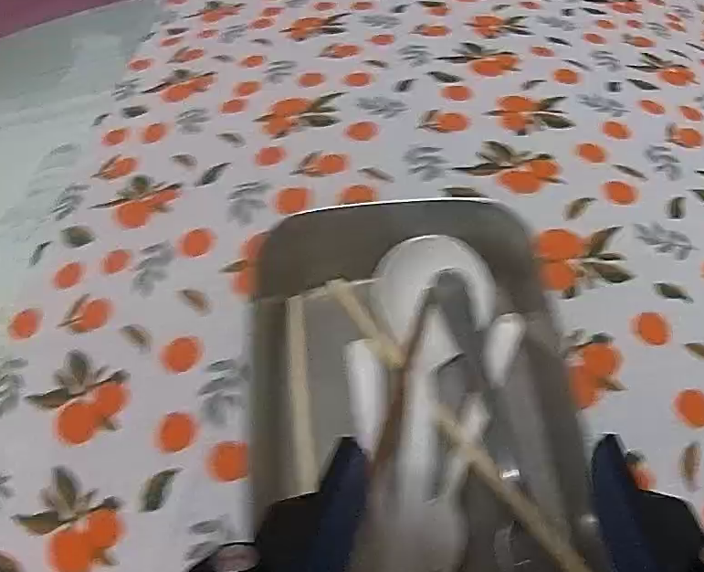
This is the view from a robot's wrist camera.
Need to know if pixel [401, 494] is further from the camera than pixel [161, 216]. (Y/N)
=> N
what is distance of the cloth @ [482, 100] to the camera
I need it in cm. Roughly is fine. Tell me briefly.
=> The camera sees the cloth @ [482, 100] at a depth of 39 cm.
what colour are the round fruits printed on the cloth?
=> orange
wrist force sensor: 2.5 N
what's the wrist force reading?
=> The wrist force sensor reads 2.5 N.
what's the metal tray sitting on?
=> a fruit-print cloth
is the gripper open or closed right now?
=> The gripper is open.
